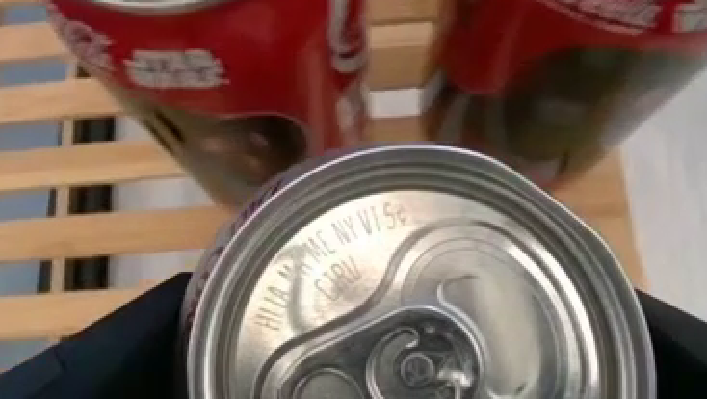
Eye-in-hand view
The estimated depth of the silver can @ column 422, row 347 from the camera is 3.2 in.
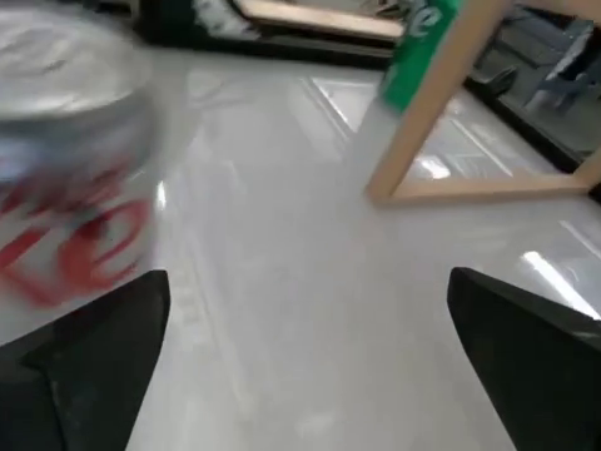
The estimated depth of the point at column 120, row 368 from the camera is 3.1 in.
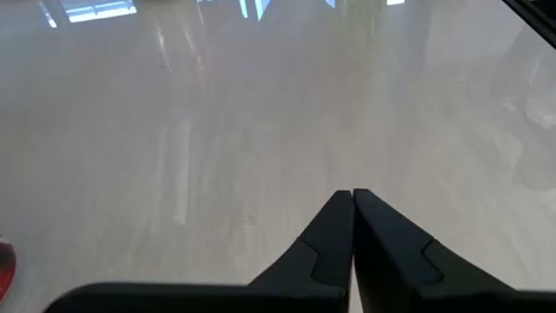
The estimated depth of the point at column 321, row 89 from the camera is 11.5 in.
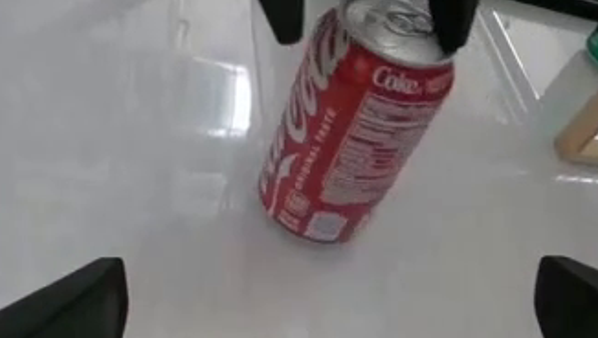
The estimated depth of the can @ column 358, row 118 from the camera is 10.0 in.
